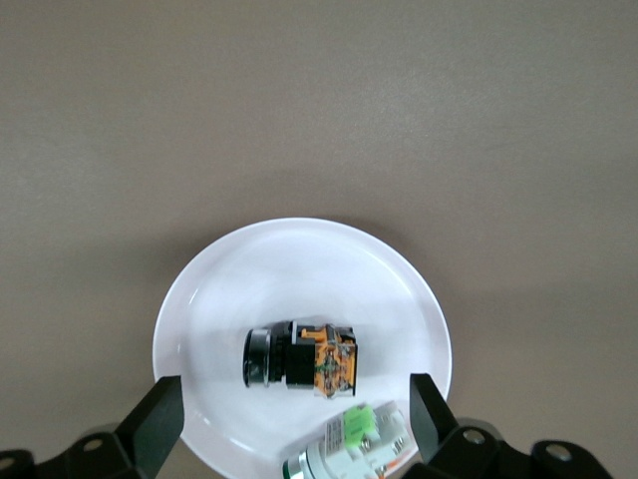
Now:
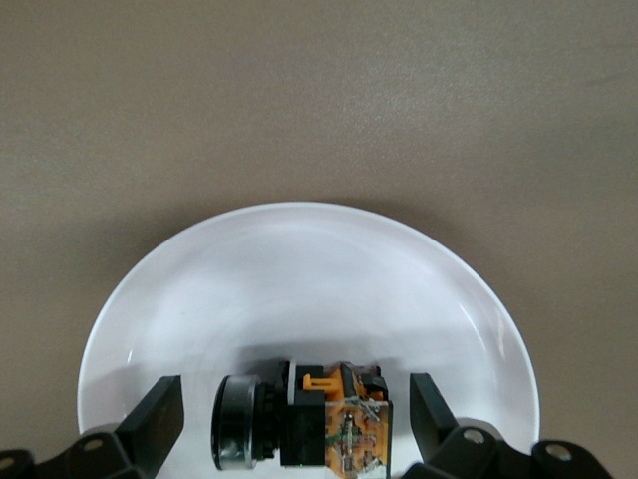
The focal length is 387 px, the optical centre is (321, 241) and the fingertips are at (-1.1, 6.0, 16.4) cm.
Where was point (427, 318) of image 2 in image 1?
[384, 296]
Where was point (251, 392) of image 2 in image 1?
[268, 340]
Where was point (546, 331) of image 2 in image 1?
[462, 307]
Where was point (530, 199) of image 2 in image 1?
[451, 220]
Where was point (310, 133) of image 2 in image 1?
[311, 173]
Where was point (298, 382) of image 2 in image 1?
[298, 332]
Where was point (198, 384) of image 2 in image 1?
[230, 338]
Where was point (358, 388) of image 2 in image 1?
[336, 338]
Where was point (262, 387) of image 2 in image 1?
[275, 335]
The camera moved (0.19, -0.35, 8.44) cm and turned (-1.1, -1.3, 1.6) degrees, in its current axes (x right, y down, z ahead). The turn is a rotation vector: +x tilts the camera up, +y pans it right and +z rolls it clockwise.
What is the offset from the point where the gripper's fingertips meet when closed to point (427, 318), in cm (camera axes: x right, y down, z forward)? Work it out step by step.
Match in image 1: (384, 296)
Lens distortion: small
Without the rotation = (384, 296) rotated by (1.1, 1.3, -1.6) degrees = (394, 287)
Shift in x = 394 - 427 = -33 px
Pixels from centre = 394 - 321 = 73 px
Depth = (focal length * move right - pixels from centre * move ahead) / shift = (387 * 0.19 - 73 * 8.44) / (-33) = (73.53 - 616.12) / (-33) = -542.59 / (-33) = 16.4 cm
Right of the camera = (x - centre x) * depth / focal length = (427 - 321) * 16.4 / 387 = 4.5 cm
Down from the camera = (y - centre y) * depth / focal length = (318 - 241) * 16.4 / 387 = 3.3 cm
From the fingertips = (right, down, depth) - fingertips = (4.5, 3.3, 16.4) - (-1.1, 6.0, 16.4) = (5.6, -2.7, 0.0) cm
Between the fingers? no
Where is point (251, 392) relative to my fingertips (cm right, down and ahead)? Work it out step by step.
Match in image 1: (268, 340)
Lens distortion: small
Without the rotation = (268, 340) rotated by (1.1, 1.3, -1.6) degrees = (280, 333)
Shift in y = 333 - 392 = -59 px
Pixels from centre = 333 - 241 = 92 px
Depth = (focal length * move down - pixels from centre * move ahead) / shift = (387 * (-0.35) - 92 * 8.44) / (-59) = (-135.45 - 776.48) / (-59) = -911.93 / (-59) = 15.5 cm
Right of the camera = (x - centre x) * depth / focal length = (251 - 321) * 15.5 / 387 = -2.8 cm
Down from the camera = (y - centre y) * depth / focal length = (392 - 241) * 15.5 / 387 = 6.0 cm
From the fingertips = (right, down, depth) - fingertips = (-2.8, 6.0, 15.5) - (-1.1, 6.0, 16.4) = (-1.7, 0.0, -0.9) cm
Between the fingers? yes
